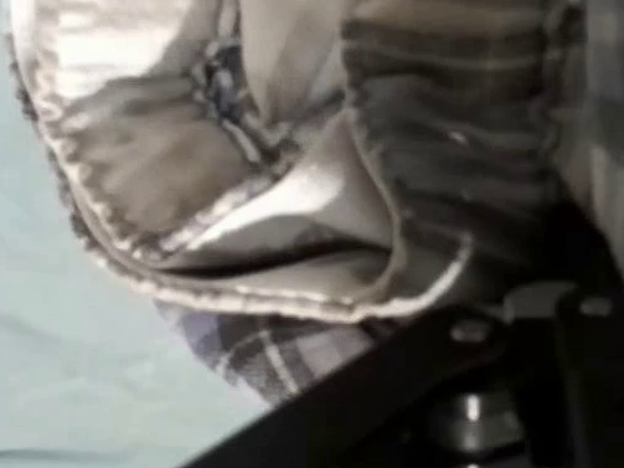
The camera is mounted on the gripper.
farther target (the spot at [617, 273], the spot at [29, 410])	the spot at [29, 410]
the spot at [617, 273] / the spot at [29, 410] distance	74.4 cm
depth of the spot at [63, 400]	79.9 cm
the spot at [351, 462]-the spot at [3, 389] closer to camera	the spot at [351, 462]
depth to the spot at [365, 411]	10.5 cm
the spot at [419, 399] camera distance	10.7 cm
